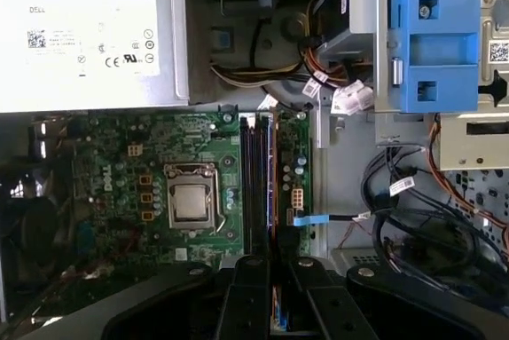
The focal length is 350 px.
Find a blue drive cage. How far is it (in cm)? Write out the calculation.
Location: (435, 11)
Opposite edges: (393, 34), (480, 34)
Size in the image = 480 − 393 = 87 px
Physical size ≈ 4.4 cm
Depth = focal length × physical size ÷ size in the image = 350 × 4.4 ÷ 87 = 17.7 cm
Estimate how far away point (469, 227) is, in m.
0.314
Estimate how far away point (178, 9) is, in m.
0.197
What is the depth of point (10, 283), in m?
0.220
